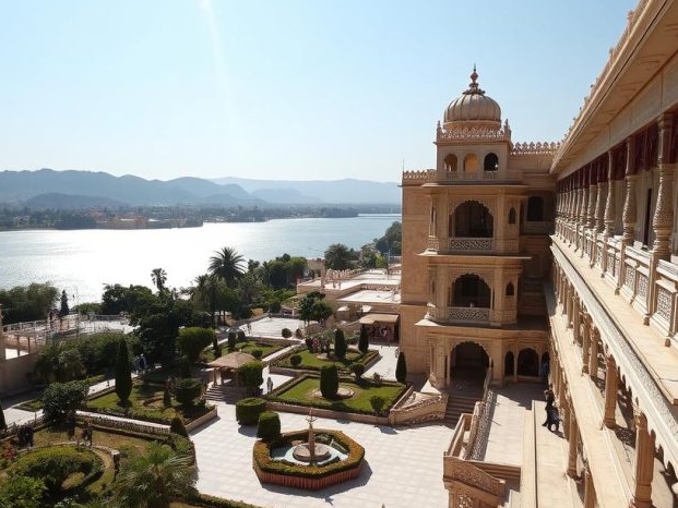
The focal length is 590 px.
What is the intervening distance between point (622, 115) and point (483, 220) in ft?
58.5

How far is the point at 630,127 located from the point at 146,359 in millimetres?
27808

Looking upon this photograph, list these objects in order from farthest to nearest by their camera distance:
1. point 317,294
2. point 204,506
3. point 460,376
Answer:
point 317,294 > point 460,376 > point 204,506

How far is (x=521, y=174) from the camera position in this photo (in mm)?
25743

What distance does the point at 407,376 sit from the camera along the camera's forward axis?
27968 mm

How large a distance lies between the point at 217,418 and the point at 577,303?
15407mm

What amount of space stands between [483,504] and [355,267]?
6104 cm

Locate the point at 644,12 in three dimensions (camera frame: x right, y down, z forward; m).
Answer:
(2.96, -2.34, 5.81)

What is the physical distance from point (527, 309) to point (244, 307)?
26.9 meters

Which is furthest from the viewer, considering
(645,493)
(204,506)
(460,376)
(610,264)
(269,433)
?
(460,376)

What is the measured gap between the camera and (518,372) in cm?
2455

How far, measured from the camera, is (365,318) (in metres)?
36.5

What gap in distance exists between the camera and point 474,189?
80.1ft

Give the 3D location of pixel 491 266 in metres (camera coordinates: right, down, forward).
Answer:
(6.16, 0.51, 24.04)

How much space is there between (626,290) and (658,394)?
3.16m

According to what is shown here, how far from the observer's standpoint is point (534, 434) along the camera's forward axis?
1560cm

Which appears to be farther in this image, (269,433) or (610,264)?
(269,433)

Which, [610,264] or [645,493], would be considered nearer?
[645,493]

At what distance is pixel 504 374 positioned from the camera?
78.4 feet

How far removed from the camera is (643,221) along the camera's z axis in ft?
40.2

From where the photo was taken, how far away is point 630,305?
7988 mm

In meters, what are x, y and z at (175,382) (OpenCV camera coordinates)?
(-7.75, 6.07, 27.79)

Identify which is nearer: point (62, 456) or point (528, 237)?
point (62, 456)
